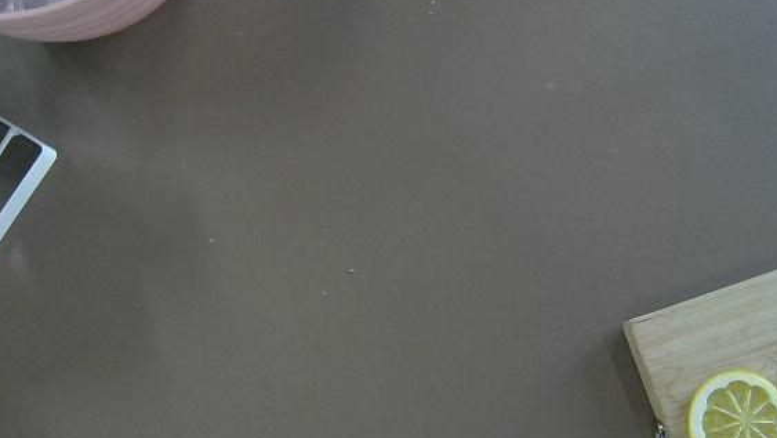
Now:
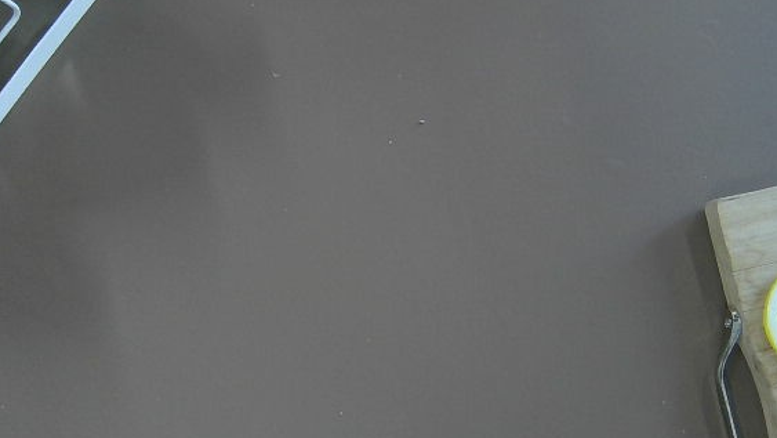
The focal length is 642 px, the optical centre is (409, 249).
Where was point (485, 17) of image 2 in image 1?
[401, 168]
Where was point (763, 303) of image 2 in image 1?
[686, 416]
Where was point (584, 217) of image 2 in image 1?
[513, 347]
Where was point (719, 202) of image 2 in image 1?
[634, 324]
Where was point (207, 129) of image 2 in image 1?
[151, 298]
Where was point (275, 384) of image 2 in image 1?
out of view
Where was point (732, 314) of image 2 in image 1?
[658, 428]
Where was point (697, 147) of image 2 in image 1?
[610, 269]
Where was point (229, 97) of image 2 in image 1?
[170, 266]
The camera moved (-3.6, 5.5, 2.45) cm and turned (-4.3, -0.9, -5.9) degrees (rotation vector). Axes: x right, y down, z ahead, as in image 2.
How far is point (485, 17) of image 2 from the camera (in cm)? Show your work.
Same point in image 1: (401, 168)
Lens distortion: small
Without the rotation = (401, 168) rotated by (4.3, 0.9, 5.9) degrees = (422, 119)
Shift in y = 119 - 17 = 102 px
Pixels from centre = 119 - 249 = -130 px
Depth = (focal length · move down - pixels from centre · move ahead) / shift = (642 · 5.5 - (-130) · 2.45) / 102 = (3531 - (-318.5)) / 102 = 3849.5 / 102 = 37.7 cm
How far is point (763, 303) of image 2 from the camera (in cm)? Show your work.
Same point in image 1: (686, 416)
Lens distortion: small
Without the rotation = (686, 416) rotated by (4.3, 0.9, 5.9) degrees = (677, 394)
Shift in y = 394 - 303 = 91 px
Pixels from centre = 394 - 249 = 145 px
Depth = (focal length · move down - pixels from centre · move ahead) / shift = (642 · 5.5 - 145 · 2.45) / 91 = (3531 - 355.25) / 91 = 3175.75 / 91 = 34.9 cm
